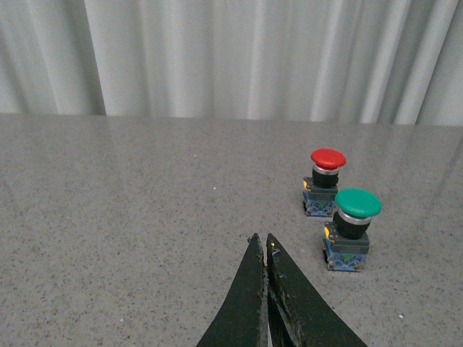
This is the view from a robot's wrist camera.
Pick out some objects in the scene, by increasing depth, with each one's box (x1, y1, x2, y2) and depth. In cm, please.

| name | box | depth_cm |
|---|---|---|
| green push button | [335, 188, 381, 218] | 23.4 |
| red push button | [311, 148, 347, 170] | 31.2 |

